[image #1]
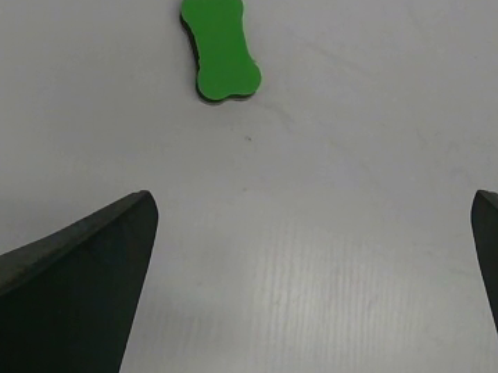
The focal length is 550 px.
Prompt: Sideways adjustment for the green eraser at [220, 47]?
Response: Approximately 0.062 m left.

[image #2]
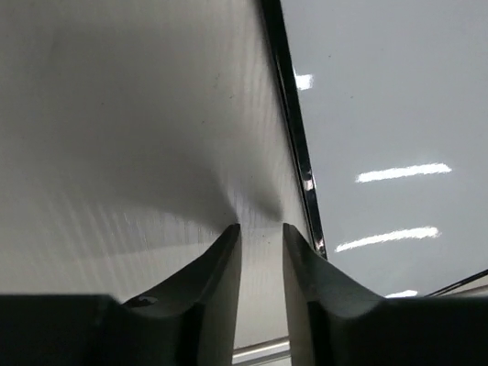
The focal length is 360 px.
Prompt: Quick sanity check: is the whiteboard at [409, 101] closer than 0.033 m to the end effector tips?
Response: No

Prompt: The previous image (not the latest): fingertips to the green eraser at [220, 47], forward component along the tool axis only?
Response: Looks like 0.189 m.

